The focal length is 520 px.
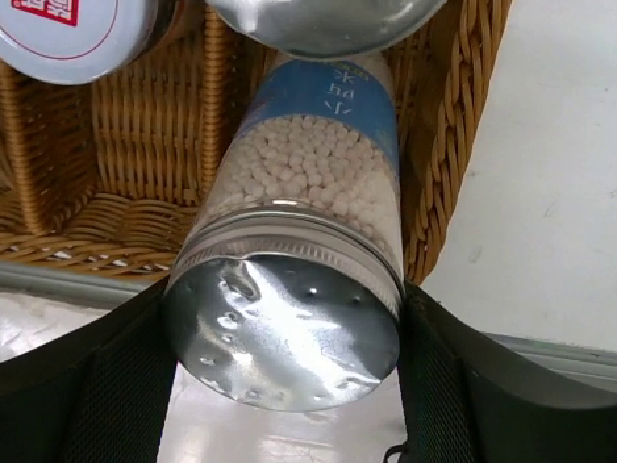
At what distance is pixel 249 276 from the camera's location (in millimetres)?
106

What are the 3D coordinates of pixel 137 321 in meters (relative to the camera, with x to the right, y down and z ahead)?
(-0.036, 0.019, 0.109)

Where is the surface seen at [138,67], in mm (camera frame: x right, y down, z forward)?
(-85, -82, 257)

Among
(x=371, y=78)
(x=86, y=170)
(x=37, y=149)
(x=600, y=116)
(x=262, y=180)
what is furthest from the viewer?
(x=86, y=170)

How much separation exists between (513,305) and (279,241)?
0.257 meters

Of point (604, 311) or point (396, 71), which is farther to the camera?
point (604, 311)

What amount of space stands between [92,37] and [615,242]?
28.4 cm

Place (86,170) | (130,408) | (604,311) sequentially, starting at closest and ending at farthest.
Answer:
(130,408), (86,170), (604,311)

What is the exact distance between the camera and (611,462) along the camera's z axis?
0.048m

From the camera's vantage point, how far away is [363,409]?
0.370 metres

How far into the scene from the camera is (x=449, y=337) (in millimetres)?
99

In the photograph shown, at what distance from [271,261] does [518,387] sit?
0.051 meters

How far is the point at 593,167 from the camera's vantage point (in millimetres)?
270

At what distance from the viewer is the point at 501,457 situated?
66mm

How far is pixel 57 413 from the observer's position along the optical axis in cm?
7.5

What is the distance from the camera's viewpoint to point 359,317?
0.111m

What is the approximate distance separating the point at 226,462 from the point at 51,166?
0.281m

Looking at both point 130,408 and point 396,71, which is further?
point 396,71

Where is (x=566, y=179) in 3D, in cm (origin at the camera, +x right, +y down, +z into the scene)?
(13.9, -2.8, 27.5)

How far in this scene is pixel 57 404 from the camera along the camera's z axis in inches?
2.94

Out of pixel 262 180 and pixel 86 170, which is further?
pixel 86 170

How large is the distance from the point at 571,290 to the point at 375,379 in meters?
0.238

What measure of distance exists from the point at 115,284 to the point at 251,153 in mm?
236
